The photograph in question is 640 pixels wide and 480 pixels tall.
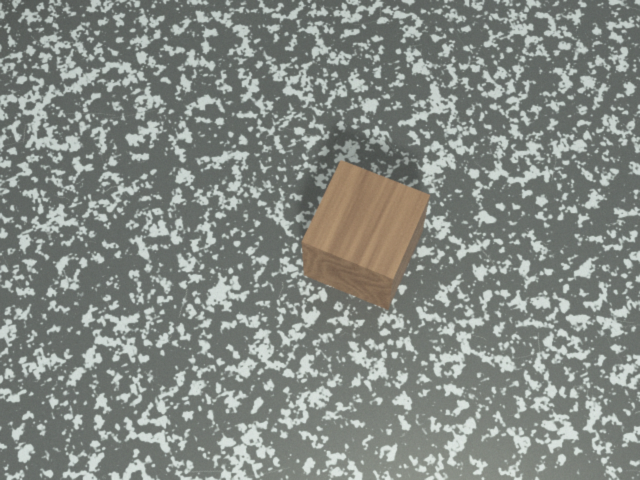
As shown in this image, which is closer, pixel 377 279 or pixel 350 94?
pixel 377 279

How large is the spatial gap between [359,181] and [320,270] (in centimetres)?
4.8

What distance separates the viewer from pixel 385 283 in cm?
51.6

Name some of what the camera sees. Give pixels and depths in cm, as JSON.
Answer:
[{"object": "block", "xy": [364, 234], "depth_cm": 51.5}]

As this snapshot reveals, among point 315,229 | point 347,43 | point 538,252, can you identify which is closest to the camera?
point 315,229

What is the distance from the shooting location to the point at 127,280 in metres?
0.556

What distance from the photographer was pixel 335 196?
522 mm

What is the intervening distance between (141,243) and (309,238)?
9.9 centimetres

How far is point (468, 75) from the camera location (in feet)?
1.961

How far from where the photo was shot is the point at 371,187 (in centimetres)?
52.4

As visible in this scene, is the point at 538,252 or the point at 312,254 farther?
the point at 538,252

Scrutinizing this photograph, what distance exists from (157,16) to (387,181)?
17.8 cm

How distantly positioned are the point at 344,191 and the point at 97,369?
14.8 centimetres

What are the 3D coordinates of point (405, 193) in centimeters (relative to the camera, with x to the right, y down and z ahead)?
(4.0, -2.2, 52.2)

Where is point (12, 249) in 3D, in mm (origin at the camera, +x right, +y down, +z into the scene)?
(-156, 5, 563)

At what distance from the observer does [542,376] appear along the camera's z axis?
536mm

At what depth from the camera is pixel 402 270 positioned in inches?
21.19

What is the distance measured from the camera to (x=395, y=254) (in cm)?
51.1
